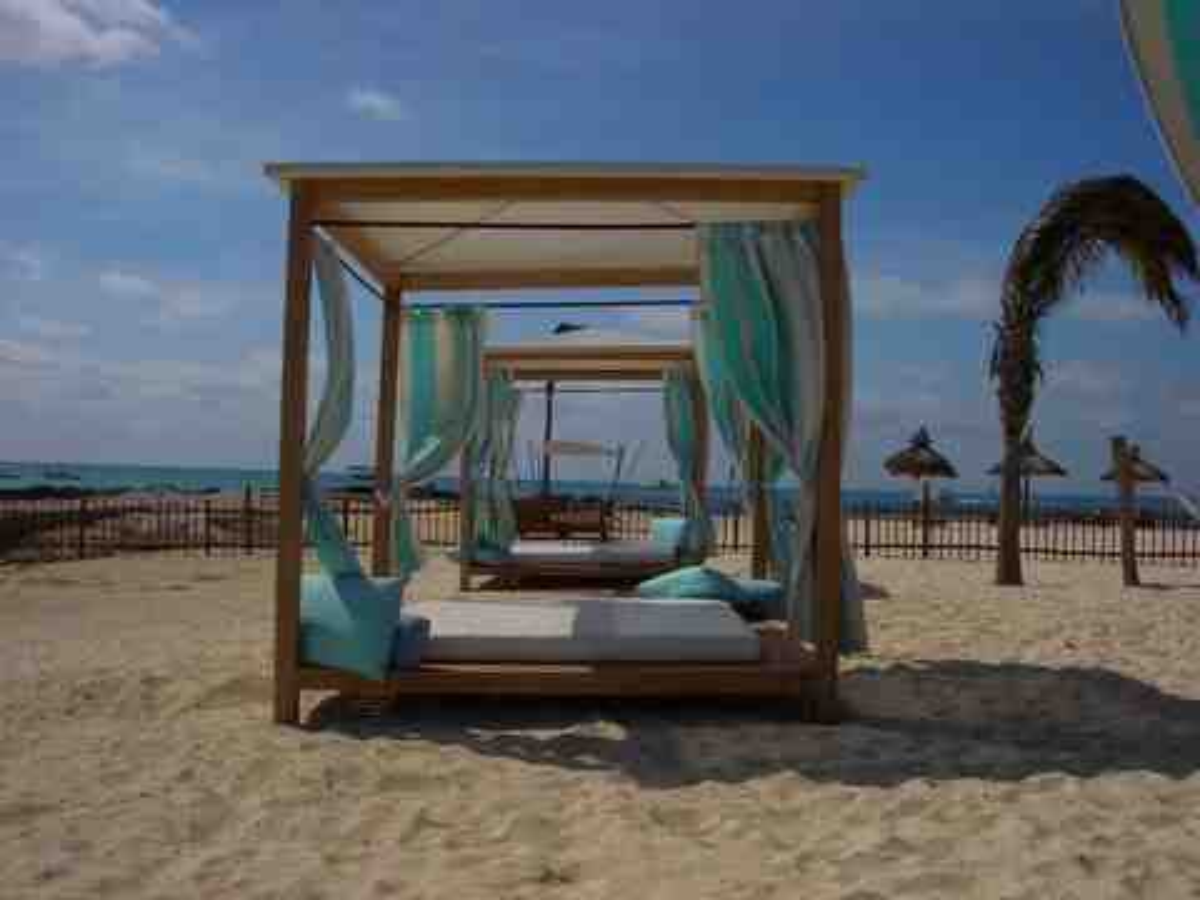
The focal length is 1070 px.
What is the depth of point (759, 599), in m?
6.562
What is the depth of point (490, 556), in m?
9.969
